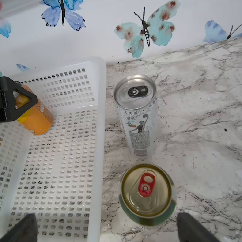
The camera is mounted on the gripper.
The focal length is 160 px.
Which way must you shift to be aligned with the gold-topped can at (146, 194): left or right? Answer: The gold-topped can at (146, 194) is positioned to the gripper's right.
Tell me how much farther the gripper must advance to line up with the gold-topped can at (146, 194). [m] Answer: Along the tool axis, the gold-topped can at (146, 194) sits beyond the tool tip by 0.06 m.
